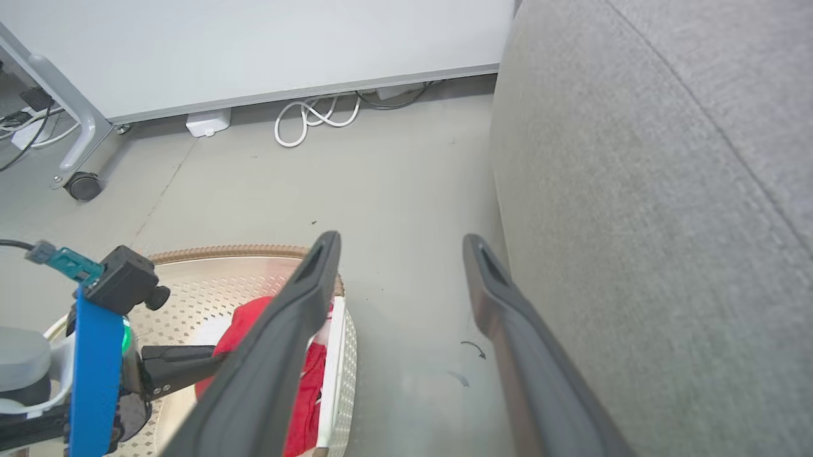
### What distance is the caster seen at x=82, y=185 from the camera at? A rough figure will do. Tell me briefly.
About 63 cm.

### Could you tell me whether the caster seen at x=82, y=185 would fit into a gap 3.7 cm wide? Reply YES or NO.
NO

